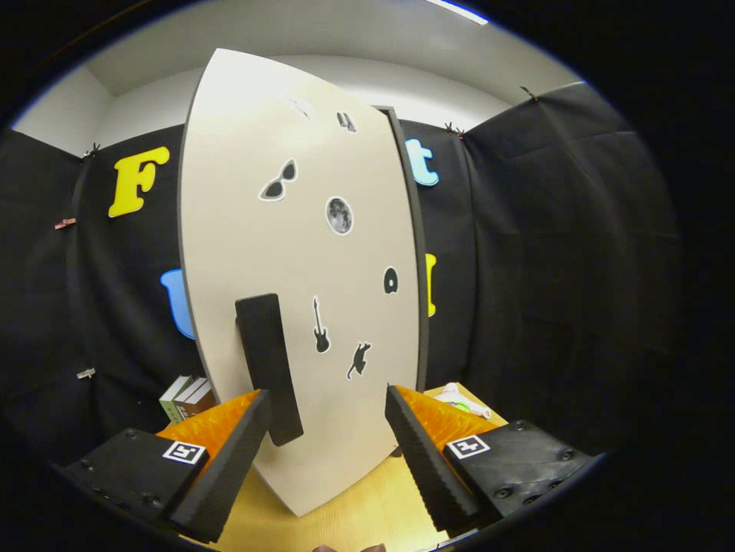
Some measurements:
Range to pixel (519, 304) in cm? 104.1
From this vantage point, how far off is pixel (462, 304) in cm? 124.2
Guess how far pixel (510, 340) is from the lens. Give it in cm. 108.2
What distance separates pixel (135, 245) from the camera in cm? 63.5
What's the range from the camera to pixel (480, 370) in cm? 122.2
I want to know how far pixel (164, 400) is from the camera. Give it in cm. 39.6
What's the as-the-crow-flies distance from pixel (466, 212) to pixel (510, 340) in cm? 77.4
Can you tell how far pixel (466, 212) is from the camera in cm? 122.5
